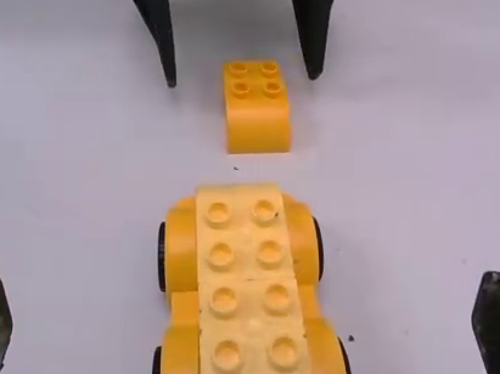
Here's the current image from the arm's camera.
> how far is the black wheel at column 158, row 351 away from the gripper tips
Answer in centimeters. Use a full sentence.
From the end effector fingertips to the black wheel at column 158, row 351 it is 7.4 centimeters.
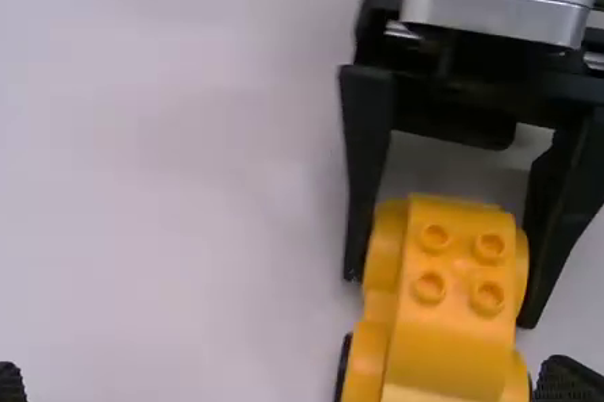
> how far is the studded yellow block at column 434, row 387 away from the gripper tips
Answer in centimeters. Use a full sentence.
From the end effector fingertips to the studded yellow block at column 434, row 387 it is 8.0 centimeters.
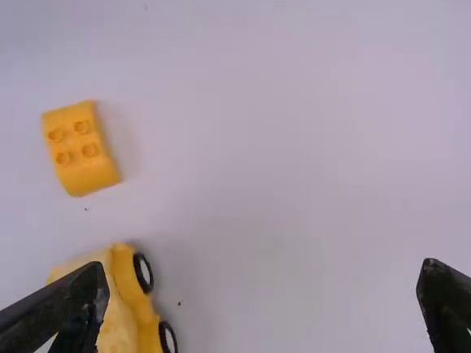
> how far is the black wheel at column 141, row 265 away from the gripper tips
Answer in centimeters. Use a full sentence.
From the end effector fingertips to the black wheel at column 141, row 265 it is 13.0 centimeters.
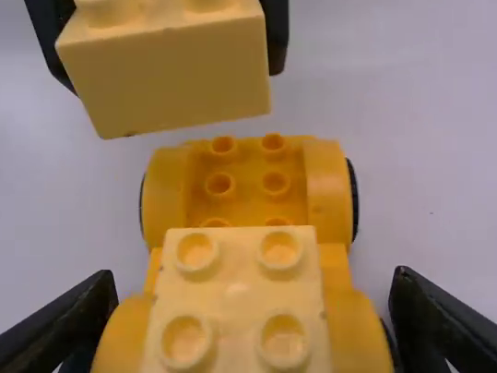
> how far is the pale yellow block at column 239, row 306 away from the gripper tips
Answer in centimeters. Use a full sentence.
From the end effector fingertips to the pale yellow block at column 239, row 306 it is 3.3 centimeters.
